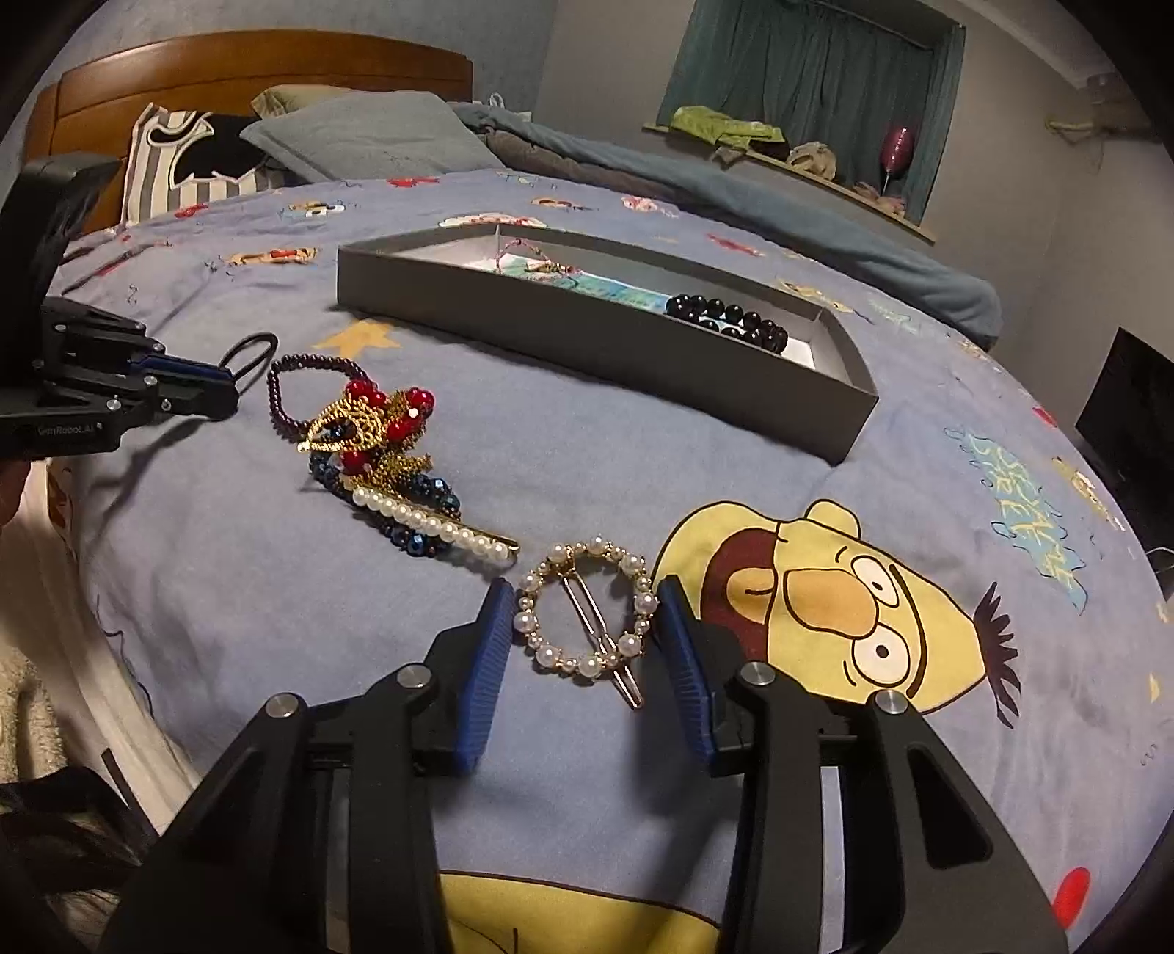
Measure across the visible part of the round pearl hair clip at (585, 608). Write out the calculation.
Physical size ≈ 3.6 cm
Opposite edges: (521, 581), (645, 634)
Size in the image = √((645 - 521)² + (634 - 581)²) = 135 px
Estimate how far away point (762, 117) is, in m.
1.92
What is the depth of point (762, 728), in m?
0.06
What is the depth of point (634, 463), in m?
0.16
